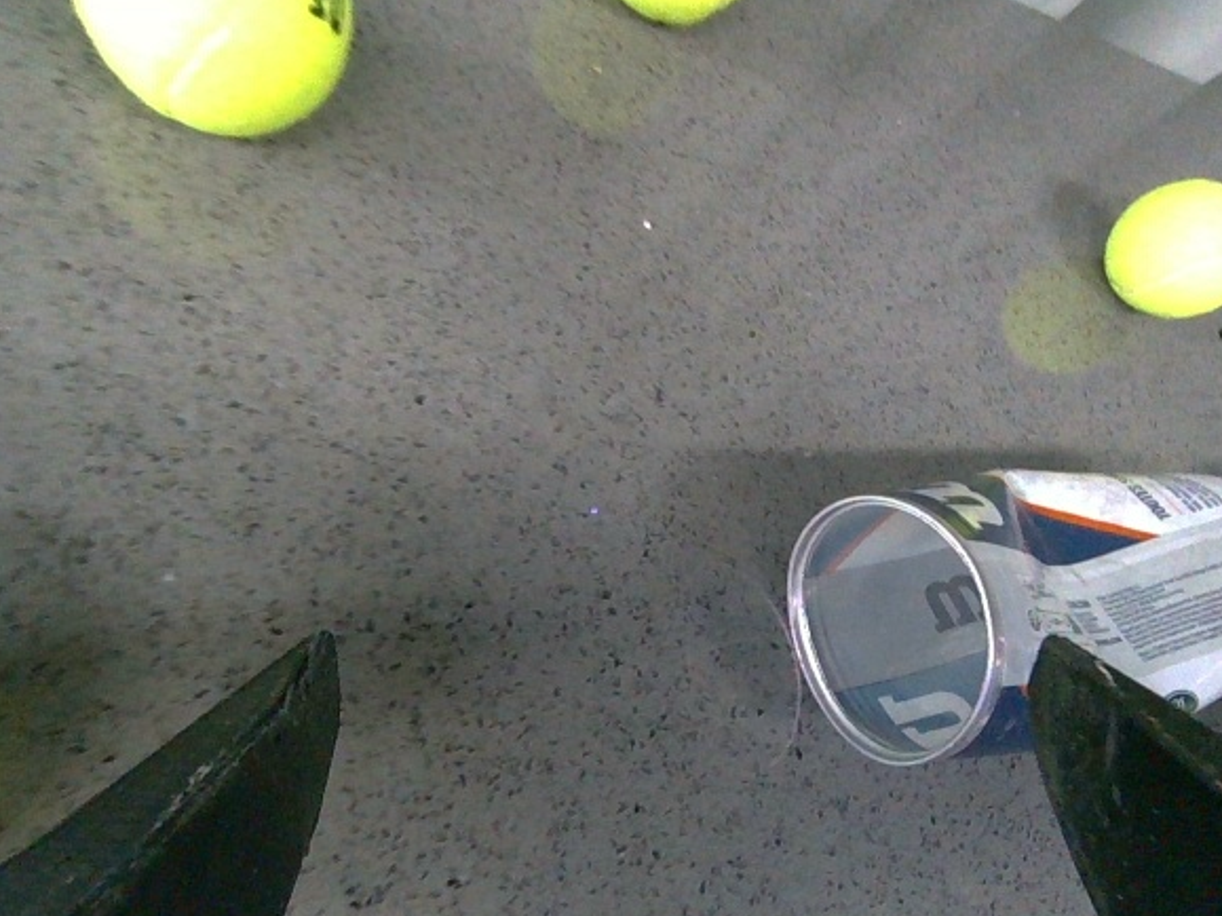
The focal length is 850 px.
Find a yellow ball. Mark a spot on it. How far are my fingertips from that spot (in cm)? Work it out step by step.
Where the fingertips would meet: at (672, 671), depth ~ 10.2 cm
Yellow ball: at (1187, 243), depth ~ 40.4 cm
Forward = object depth - fingertip depth = 40.4 - 10.2 = 30.2 cm
Right of the fingertips ~ 27.6 cm
Down from the fingertips ~ -14.2 cm
Total distance = sqrt(forward**2 + right**2 + down**2) = sqrt(30.2**2 + 27.6**2 + (-14.2)**2) = 43.3 cm
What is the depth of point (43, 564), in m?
0.186
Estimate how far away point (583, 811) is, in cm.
22.3
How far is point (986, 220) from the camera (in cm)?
41.9
